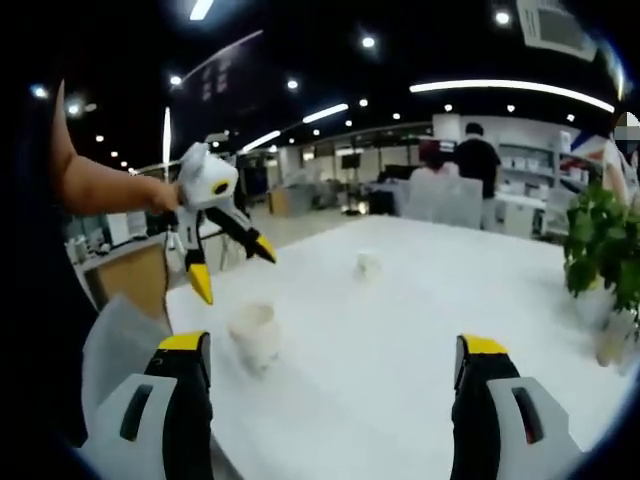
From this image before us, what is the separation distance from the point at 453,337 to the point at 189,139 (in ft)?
3.570

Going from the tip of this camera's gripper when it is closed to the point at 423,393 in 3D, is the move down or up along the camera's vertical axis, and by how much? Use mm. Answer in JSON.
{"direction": "down", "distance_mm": 155}

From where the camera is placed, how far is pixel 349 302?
1.535ft

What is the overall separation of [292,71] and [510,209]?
3824mm

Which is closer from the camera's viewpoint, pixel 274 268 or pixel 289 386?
pixel 289 386

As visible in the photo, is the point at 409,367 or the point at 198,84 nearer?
the point at 409,367

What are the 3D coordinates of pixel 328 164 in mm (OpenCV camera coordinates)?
(-45, -2267, 5800)

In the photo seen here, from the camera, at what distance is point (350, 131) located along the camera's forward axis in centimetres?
541.9

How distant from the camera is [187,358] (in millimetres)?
72

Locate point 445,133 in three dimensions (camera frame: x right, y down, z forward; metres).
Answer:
(2.818, -2.687, 4.115)

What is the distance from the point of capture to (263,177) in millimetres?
5839

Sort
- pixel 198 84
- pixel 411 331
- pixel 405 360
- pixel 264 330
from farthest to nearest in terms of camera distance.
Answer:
pixel 198 84 > pixel 411 331 > pixel 405 360 > pixel 264 330

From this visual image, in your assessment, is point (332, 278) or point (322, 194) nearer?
point (332, 278)

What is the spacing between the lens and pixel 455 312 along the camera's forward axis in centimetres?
37.6

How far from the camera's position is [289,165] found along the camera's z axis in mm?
5765

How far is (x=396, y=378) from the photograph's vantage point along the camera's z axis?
0.844ft

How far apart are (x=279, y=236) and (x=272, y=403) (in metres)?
3.832

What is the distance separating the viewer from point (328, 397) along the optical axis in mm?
239

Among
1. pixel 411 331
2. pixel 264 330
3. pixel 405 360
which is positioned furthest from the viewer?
pixel 411 331

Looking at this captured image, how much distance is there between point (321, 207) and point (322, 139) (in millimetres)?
2013

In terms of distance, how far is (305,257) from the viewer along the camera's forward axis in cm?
75.8

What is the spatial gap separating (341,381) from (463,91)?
528.8 cm

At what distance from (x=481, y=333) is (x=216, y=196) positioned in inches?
19.68

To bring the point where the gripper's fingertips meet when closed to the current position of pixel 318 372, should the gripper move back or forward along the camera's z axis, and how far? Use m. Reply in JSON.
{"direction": "forward", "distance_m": 0.158}

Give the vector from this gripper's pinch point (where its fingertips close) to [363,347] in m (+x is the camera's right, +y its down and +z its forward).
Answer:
(0.046, 0.124, 0.203)

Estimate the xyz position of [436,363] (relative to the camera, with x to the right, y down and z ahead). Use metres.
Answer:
(0.169, 0.191, 0.267)

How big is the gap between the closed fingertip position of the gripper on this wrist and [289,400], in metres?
0.210
